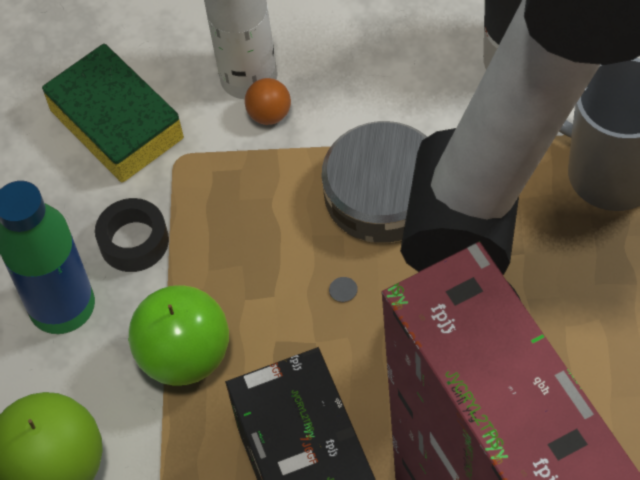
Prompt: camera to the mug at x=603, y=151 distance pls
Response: 110.3 cm.

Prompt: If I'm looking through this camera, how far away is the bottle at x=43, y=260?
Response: 106.0 cm.

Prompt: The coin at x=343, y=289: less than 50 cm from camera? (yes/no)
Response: No.

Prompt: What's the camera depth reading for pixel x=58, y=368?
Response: 112.8 cm.

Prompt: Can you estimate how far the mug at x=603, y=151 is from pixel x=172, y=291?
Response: 30.1 cm.

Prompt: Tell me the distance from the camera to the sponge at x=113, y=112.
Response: 119.7 cm.

